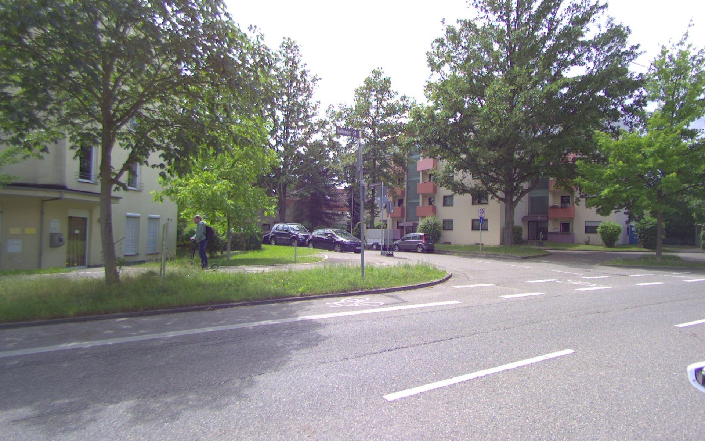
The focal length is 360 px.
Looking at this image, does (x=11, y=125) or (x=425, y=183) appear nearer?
(x=11, y=125)

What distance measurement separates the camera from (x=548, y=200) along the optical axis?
39400 millimetres

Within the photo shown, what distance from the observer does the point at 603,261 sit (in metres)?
18.9

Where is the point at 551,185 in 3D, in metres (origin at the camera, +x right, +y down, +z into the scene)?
(18.01, -3.28, 33.11)

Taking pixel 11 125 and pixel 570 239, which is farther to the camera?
pixel 570 239

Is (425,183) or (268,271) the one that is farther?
(425,183)

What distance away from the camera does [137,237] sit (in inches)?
756

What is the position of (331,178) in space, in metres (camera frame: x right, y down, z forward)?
(-3.18, -5.54, 47.18)

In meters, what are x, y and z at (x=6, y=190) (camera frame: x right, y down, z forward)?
(-12.07, -1.07, 12.49)

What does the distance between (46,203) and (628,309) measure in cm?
1925

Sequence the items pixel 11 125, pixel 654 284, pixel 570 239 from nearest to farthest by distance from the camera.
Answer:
pixel 11 125
pixel 654 284
pixel 570 239

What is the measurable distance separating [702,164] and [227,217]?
21.7 metres

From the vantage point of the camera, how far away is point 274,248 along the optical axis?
20.4m

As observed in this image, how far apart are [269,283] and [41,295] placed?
4.17 m

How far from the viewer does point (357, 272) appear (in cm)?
1022

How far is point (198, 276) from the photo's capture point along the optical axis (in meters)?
8.63

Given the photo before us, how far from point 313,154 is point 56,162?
31084mm

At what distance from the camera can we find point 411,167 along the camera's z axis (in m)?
47.2

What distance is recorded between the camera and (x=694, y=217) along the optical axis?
1294 inches

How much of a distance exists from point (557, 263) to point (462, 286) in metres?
10.2

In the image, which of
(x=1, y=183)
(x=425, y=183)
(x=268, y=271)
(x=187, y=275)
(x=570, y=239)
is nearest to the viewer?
(x=187, y=275)

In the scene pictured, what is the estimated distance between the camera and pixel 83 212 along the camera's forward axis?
16.2 meters

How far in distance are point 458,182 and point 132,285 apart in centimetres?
2975
